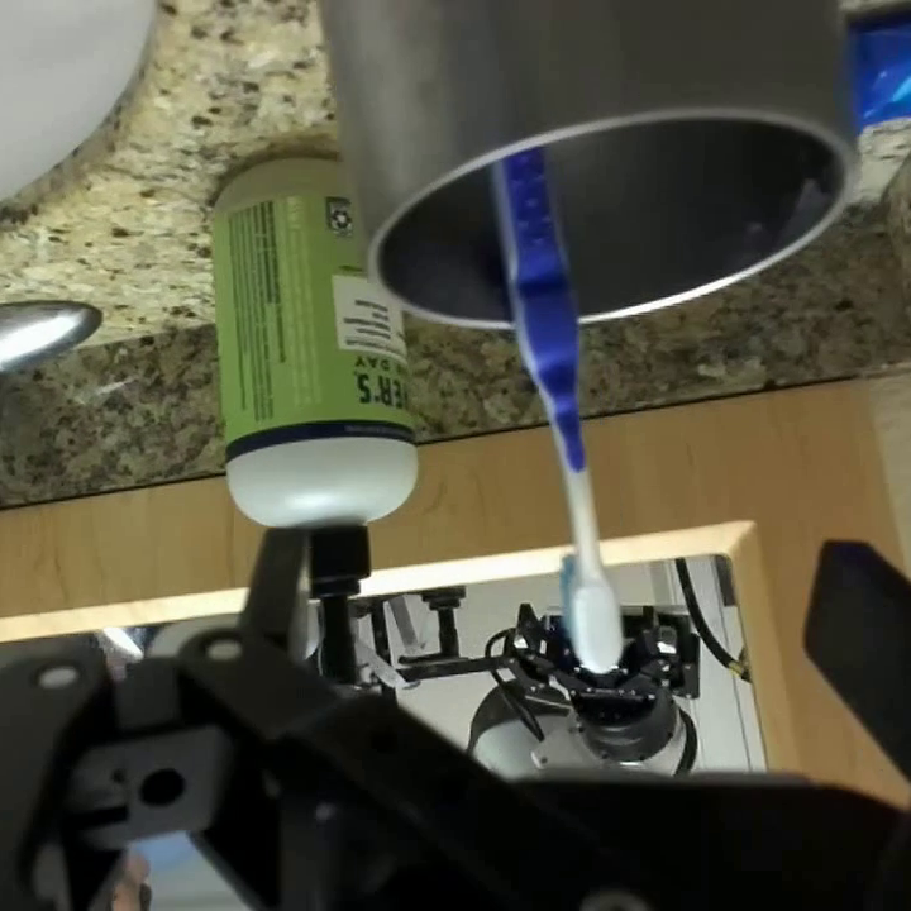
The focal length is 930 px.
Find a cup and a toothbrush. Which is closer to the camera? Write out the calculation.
Cup: at (663, 51), depth ≈ 12.4 cm
Toothbrush: at (545, 323), depth ≈ 18.5 cm
Compare the depths: 12.4 < 18.5
Answer: cup
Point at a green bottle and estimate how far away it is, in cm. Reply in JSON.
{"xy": [290, 329], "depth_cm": 31.0}
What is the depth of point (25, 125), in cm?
31.5
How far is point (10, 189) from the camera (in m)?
0.353
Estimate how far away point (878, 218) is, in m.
0.431
